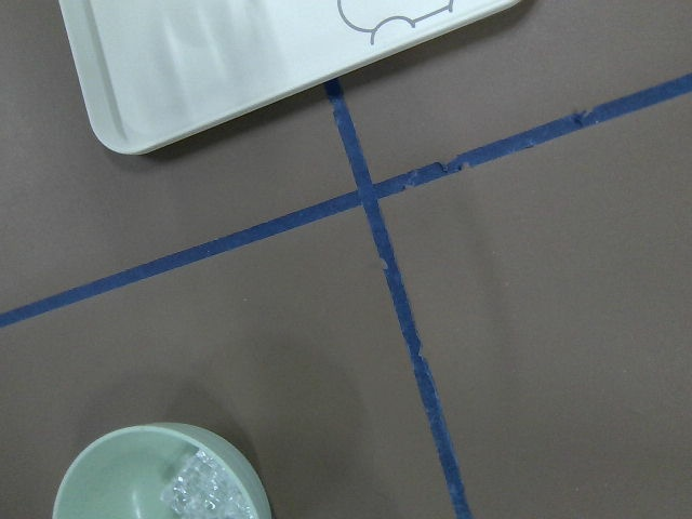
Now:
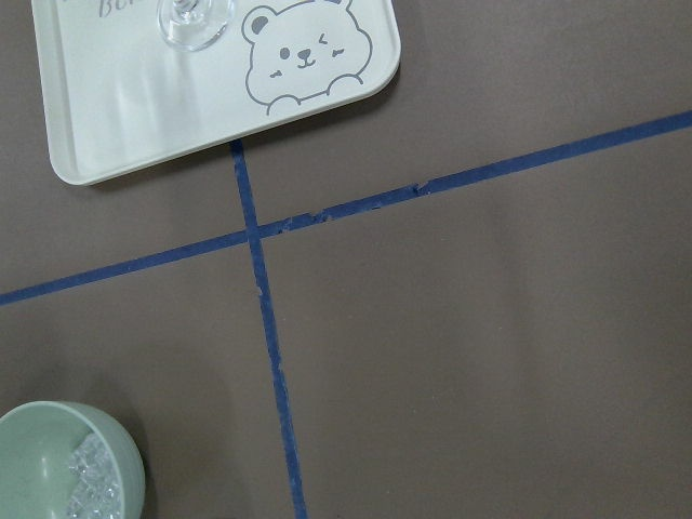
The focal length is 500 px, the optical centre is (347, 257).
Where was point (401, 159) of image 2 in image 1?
[555, 83]
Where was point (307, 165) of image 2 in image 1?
[431, 103]
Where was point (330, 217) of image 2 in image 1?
[467, 165]
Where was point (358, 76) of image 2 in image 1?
out of view
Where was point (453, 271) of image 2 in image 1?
[637, 216]
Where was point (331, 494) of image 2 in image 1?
[503, 498]
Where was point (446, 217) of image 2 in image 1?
[621, 151]
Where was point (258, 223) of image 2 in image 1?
[373, 180]
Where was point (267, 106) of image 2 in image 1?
[370, 33]
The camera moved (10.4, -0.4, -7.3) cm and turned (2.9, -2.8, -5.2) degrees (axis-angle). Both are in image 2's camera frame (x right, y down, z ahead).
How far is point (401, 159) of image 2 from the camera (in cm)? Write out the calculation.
Same point in image 1: (555, 83)
Lens distortion: small
With the camera's turn undone = (555, 83) rotated by (-2.9, 2.8, 5.2) degrees = (595, 128)
Shift in x = 595 - 401 = 194 px
Pixels from centre = 595 - 347 = 248 px
Depth = (focal length * move right - pixels from centre * move ahead) / shift = (500 * 10.4 - 248 * (-7.3)) / 194 = (5200 - (-1810.4)) / 194 = 7010.4 / 194 = 36.1 cm
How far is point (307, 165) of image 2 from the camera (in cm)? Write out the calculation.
Same point in image 1: (431, 103)
Lens distortion: small
With the camera's turn undone = (431, 103) rotated by (-2.9, 2.8, 5.2) degrees = (467, 138)
Shift in x = 467 - 307 = 160 px
Pixels from centre = 467 - 347 = 120 px
Depth = (focal length * move right - pixels from centre * move ahead) / shift = (500 * 10.4 - 120 * (-7.3)) / 160 = (5200 - (-876)) / 160 = 6076 / 160 = 38.0 cm
